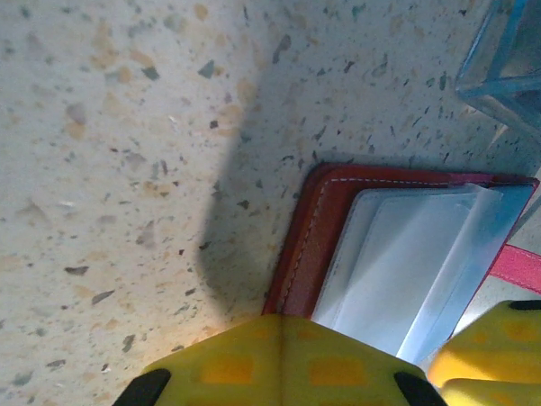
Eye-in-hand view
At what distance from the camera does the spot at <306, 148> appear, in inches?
approx. 2.9 in
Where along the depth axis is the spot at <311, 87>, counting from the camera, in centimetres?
approx. 6.6 cm
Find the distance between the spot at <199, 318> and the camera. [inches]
approx. 3.1 in
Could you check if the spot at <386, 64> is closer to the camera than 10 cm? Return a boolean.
true
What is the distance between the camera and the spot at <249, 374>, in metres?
approx. 0.063 m
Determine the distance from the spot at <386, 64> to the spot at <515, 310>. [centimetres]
approx. 10.8 cm
